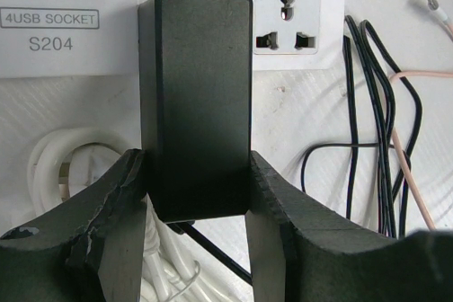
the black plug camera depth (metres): 0.126
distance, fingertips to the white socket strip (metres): 0.083
